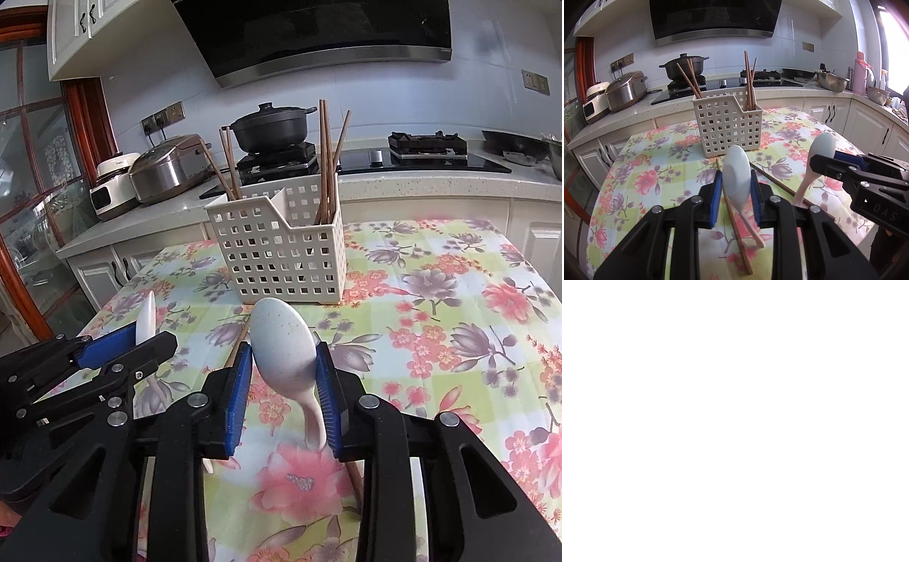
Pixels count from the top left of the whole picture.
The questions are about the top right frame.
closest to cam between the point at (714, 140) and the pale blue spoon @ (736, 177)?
pale blue spoon @ (736, 177)
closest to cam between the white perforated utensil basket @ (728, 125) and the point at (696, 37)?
white perforated utensil basket @ (728, 125)
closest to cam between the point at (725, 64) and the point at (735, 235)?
point at (735, 235)
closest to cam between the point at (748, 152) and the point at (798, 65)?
point at (748, 152)
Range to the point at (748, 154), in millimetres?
329
